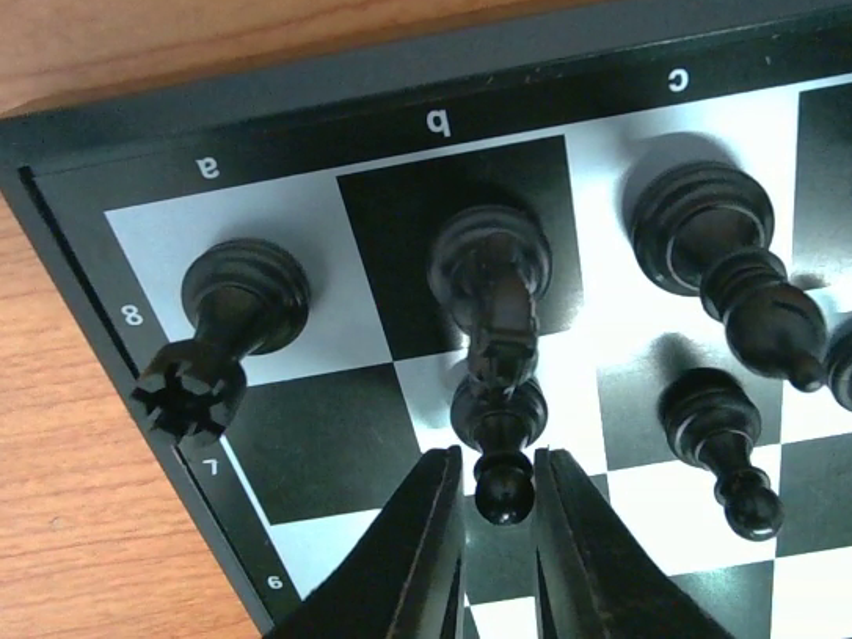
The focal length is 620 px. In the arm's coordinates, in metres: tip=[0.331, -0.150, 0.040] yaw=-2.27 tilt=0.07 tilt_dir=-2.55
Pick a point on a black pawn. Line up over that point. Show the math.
Black pawn: pixel (502, 435)
Going straight down, the gripper lands at: (501, 486)
Error right in the picture ~ 0.001 m
Error up in the picture ~ 0.010 m
Picture right, in the arm's axes = (cos(yaw), sin(yaw)) = (cos(-2.27), sin(-2.27)) = (-0.644, -0.765)
Picture up, in the arm's axes = (-sin(yaw), cos(yaw)) = (0.765, -0.644)
Move = error right * picture right + error up * picture up = 0.001 * (-0.644, -0.765) + 0.010 * (0.765, -0.644) = (0.007, -0.007) m
Target = tip + move = (0.331, -0.150) + (0.007, -0.007) = (0.338, -0.157) m
Distance to move = sqrt(0.007**2 + (-0.007)**2) = 0.010 m
Lined up before moving (within 0.02 m)? 0.010 < 0.02, so yes
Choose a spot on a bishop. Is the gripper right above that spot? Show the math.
Bishop: pixel (722, 245)
Going straight down, the gripper lands at: (501, 486)
Error right in the picture ~ 0.028 m
Error up in the picture ~ 0.042 m
Picture right, in the arm's axes = (cos(yaw), sin(yaw)) = (cos(-2.27), sin(-2.27)) = (-0.644, -0.765)
Picture up, in the arm's axes = (-sin(yaw), cos(yaw)) = (0.765, -0.644)
Move = error right * picture right + error up * picture up = 0.028 * (-0.644, -0.765) + 0.042 * (0.765, -0.644) = (0.014, -0.048) m
Target = tip + move = (0.331, -0.150) + (0.014, -0.048) = (0.345, -0.198) m
Distance to move = sqrt(0.014**2 + (-0.048)**2) = 0.050 m
Lined up (within 0.02 m)? 0.050 >= 0.02, so no
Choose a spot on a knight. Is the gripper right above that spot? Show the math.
Knight: pixel (495, 278)
Going straight down, the gripper lands at: (501, 486)
Error right in the picture ~ -0.001 m
Error up in the picture ~ 0.042 m
Picture right, in the arm's axes = (cos(yaw), sin(yaw)) = (cos(-2.27), sin(-2.27)) = (-0.644, -0.765)
Picture up, in the arm's axes = (-sin(yaw), cos(yaw)) = (0.765, -0.644)
Move = error right * picture right + error up * picture up = -0.001 * (-0.644, -0.765) + 0.042 * (0.765, -0.644) = (0.033, -0.026) m
Target = tip + move = (0.331, -0.150) + (0.033, -0.026) = (0.364, -0.176) m
Distance to move = sqrt(0.033**2 + (-0.026)**2) = 0.042 m
Lined up (within 0.02 m)? 0.042 >= 0.02, so no
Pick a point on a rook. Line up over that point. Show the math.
Rook: pixel (236, 302)
Going straight down, the gripper lands at: (501, 486)
Error right in the picture ~ -0.034 m
Error up in the picture ~ 0.034 m
Picture right, in the arm's axes = (cos(yaw), sin(yaw)) = (cos(-2.27), sin(-2.27)) = (-0.644, -0.765)
Picture up, in the arm's axes = (-sin(yaw), cos(yaw)) = (0.765, -0.644)
Move = error right * picture right + error up * picture up = -0.034 * (-0.644, -0.765) + 0.034 * (0.765, -0.644) = (0.048, 0.004) m
Target = tip + move = (0.331, -0.150) + (0.048, 0.004) = (0.379, -0.146) m
Distance to move = sqrt(0.048**2 + 0.004**2) = 0.048 m
Lined up before moving (within 0.02 m)? 0.048 >= 0.02, so no
